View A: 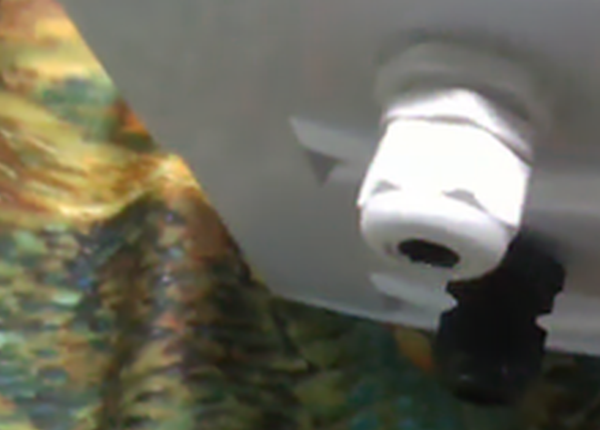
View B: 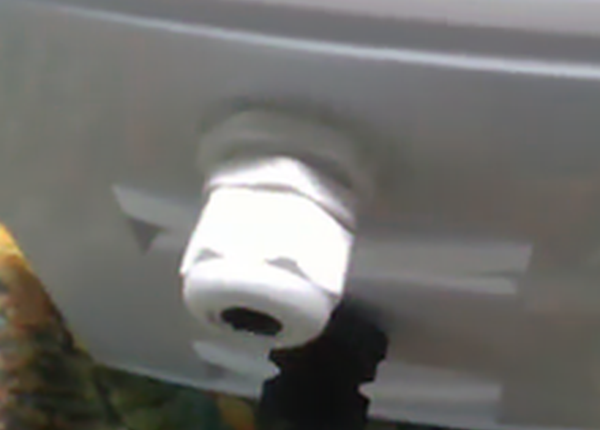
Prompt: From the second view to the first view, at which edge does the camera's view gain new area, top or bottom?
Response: bottom

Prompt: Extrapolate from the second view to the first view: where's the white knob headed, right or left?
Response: right

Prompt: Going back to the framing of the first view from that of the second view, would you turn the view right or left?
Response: left

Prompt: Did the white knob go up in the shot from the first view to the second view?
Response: no

